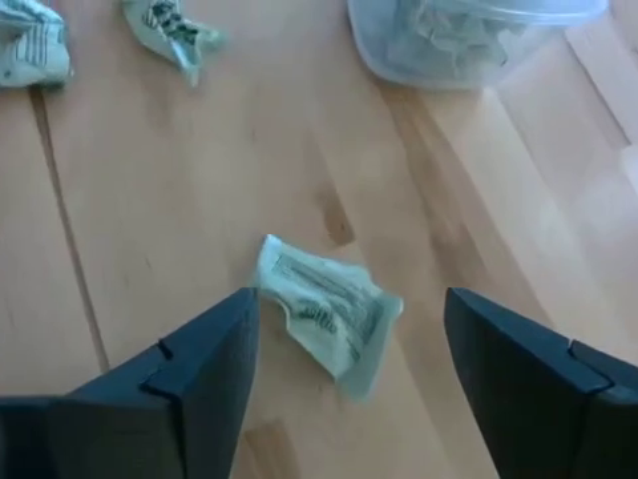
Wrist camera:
Please report the distance between the lens and the spot at (168, 21). -> about 15.0 cm
From the viewpoint of this shot, is the spot at (129, 245) under 20 cm away? -> yes
Is the separation between the spot at (363, 152) and the camera under 40 cm? -> yes
Where along the depth axis is the spot at (420, 314), counting from the camera? -> about 14.7 cm
Range to the spot at (57, 284)? -> about 12.6 cm
Judging from the image, how far is the spot at (129, 245) from the spot at (420, 314)? -> about 9.7 cm
need distance the spot at (275, 409) to the spot at (168, 21) -> about 13.4 cm
Depth to the spot at (275, 409), please. -> about 12.8 cm
